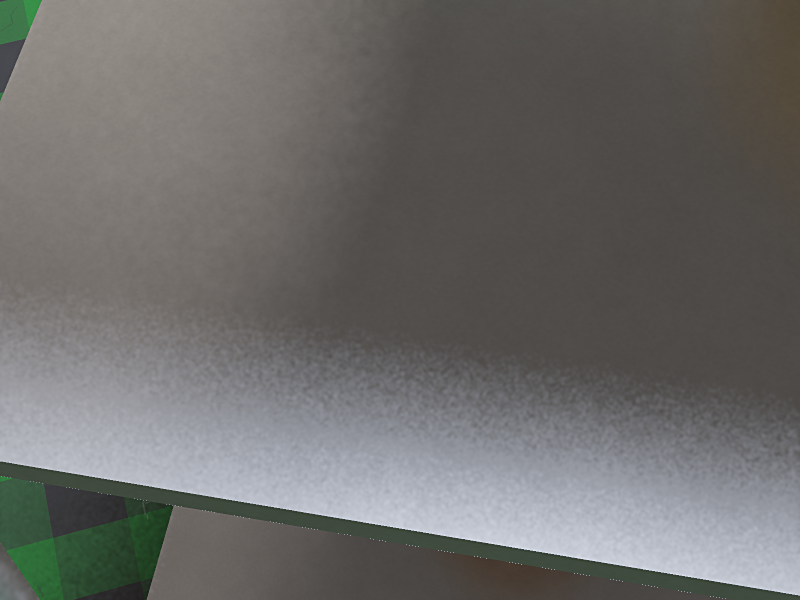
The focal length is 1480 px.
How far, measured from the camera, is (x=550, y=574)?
39.3 centimetres

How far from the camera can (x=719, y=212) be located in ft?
0.770

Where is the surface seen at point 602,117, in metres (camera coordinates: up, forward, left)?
(0.030, 0.245, -0.033)

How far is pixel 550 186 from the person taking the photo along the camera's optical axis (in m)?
0.238

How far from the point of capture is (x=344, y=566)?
0.396m

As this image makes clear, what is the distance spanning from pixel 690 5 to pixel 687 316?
6.3 centimetres

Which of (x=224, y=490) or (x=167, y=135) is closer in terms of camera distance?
(x=224, y=490)

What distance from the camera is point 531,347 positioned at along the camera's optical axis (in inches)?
8.79

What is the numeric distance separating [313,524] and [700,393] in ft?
0.196

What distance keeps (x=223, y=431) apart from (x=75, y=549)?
0.205 metres

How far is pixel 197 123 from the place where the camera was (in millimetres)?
247

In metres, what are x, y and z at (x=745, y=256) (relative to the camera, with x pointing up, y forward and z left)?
(0.007, 0.230, -0.054)

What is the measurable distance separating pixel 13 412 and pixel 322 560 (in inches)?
7.40

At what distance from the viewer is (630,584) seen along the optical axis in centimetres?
39.1

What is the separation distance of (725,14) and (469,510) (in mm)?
102

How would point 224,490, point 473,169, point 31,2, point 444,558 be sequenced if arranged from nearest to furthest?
point 224,490 < point 473,169 < point 444,558 < point 31,2

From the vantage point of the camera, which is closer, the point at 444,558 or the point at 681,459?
the point at 681,459

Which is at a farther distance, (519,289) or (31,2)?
(31,2)

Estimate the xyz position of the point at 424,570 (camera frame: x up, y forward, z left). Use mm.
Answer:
(-72, 394, -7)

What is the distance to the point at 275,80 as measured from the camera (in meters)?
0.251

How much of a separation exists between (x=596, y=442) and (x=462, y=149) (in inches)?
2.21

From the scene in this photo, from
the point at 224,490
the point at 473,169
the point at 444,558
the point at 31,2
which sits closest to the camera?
the point at 224,490

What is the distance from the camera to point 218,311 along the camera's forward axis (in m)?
0.228
